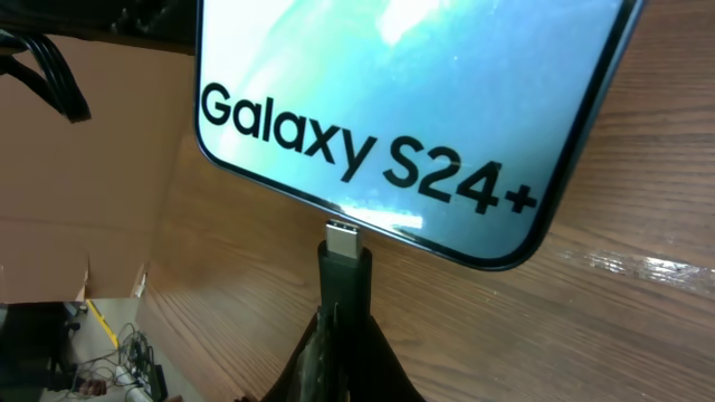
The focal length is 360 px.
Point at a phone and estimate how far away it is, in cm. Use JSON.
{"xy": [403, 109], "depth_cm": 6.4}
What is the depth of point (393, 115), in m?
0.07
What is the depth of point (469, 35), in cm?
5.8
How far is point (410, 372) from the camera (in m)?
0.40
